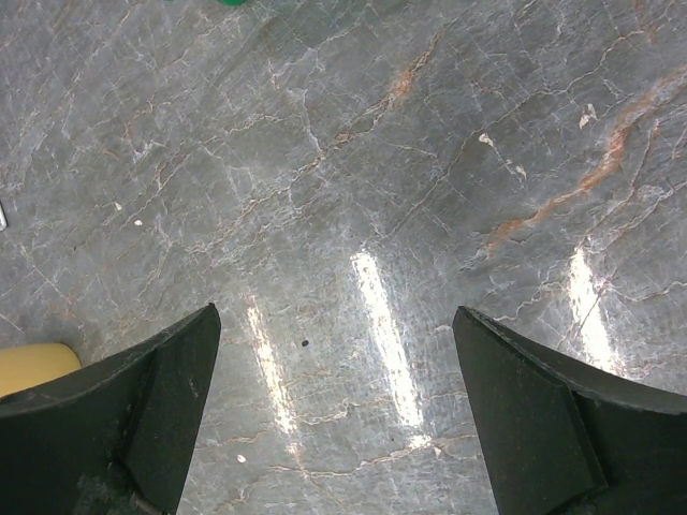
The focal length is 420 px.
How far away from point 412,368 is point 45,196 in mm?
359

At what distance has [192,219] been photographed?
312 mm

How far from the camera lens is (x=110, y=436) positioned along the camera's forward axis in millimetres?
83

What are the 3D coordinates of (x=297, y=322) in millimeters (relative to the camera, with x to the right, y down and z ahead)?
(-30, 44, 287)

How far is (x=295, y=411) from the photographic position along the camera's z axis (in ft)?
0.980

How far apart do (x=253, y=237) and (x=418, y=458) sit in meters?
0.181

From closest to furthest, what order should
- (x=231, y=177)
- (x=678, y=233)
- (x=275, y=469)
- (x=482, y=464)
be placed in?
1. (x=678, y=233)
2. (x=482, y=464)
3. (x=231, y=177)
4. (x=275, y=469)

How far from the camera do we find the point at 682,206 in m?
0.193

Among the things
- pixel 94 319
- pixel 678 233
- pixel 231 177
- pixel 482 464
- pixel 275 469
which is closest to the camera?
pixel 678 233

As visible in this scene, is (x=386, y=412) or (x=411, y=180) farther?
(x=386, y=412)

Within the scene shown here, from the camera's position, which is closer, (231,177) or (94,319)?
(231,177)

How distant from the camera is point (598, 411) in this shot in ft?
0.210

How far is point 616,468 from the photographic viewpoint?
6.0cm

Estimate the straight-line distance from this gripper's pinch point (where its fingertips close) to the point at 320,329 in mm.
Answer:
135

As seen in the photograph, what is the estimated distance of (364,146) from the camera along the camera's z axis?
251 millimetres

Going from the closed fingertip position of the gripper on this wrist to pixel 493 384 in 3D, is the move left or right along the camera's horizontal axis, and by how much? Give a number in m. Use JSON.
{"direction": "right", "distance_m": 0.042}

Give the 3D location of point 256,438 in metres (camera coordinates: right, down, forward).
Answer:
(-0.065, 0.137, 0.317)

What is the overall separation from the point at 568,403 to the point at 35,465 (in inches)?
3.45

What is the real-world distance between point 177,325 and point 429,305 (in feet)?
0.517

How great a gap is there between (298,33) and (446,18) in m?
0.090

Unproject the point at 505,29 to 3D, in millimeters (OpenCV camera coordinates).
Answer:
(83, -117, 212)

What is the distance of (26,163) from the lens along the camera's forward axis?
1.258 ft

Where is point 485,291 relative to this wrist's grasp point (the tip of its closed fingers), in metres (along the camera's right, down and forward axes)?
(0.082, -0.002, 0.085)

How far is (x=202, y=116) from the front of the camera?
296 mm

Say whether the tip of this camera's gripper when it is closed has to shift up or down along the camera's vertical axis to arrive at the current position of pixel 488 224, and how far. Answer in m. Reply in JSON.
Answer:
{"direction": "up", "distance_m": 0.039}

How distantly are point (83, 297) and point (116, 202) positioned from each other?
0.102 m

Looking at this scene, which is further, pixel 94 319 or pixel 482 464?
pixel 94 319
